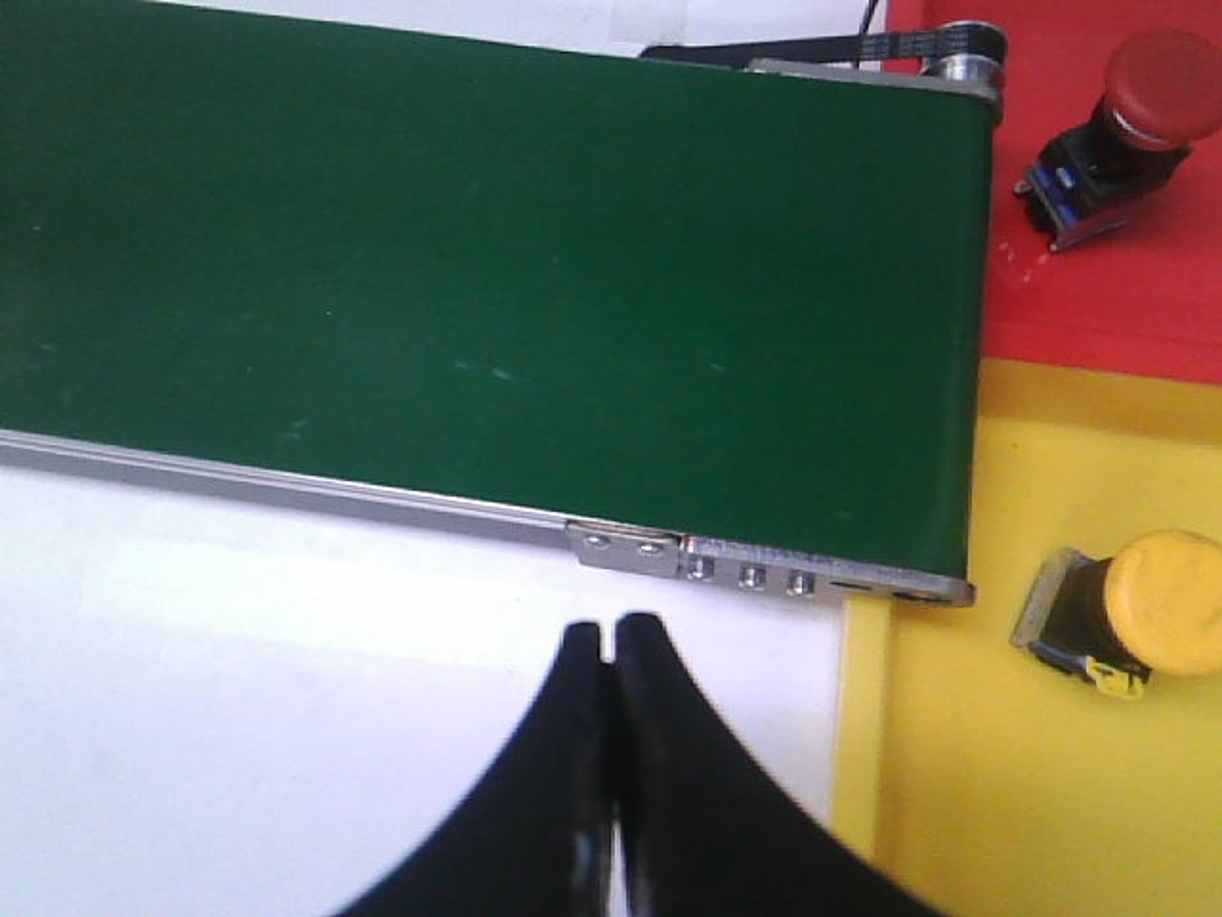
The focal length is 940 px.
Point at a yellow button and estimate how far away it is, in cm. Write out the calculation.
Pixel: (1165, 581)
Endpoints: (1162, 532), (1162, 671)
Size in pixels = 671 − 532 = 139 px
Actual size ≈ 3.6 cm
Distance from the camera = focal length × actual size / size in pixels = 940 × 3.6 / 139 = 24.3 cm
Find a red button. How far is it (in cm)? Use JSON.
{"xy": [1165, 75], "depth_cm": 28.6}
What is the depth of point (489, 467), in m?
0.267
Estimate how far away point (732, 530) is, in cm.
26.1
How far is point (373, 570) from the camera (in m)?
0.331
